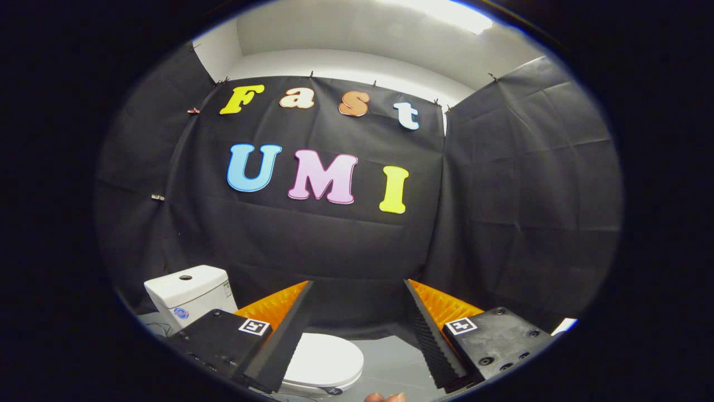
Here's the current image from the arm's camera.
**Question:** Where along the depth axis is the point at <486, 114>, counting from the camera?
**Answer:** 81.3 cm

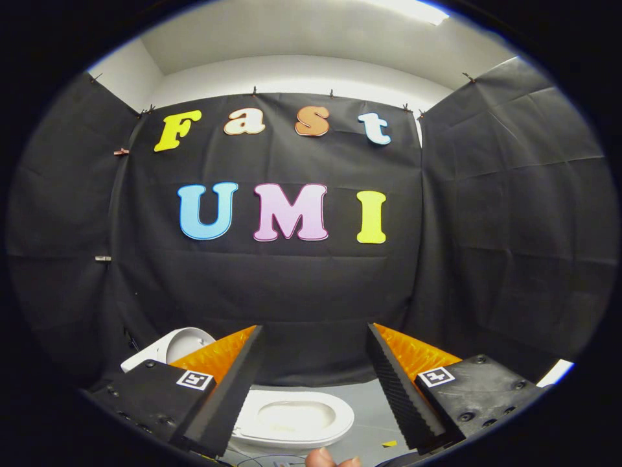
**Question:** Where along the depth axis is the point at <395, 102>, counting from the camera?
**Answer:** 118.3 cm

